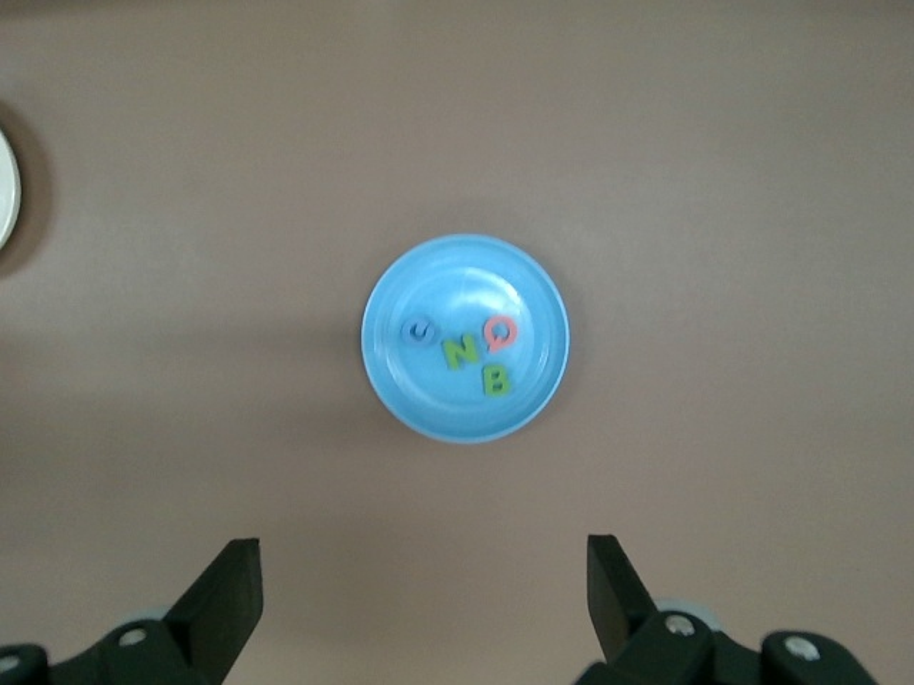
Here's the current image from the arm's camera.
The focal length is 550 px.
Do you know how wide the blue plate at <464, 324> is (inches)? 7.8 inches
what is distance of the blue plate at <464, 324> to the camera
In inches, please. 21.4 inches
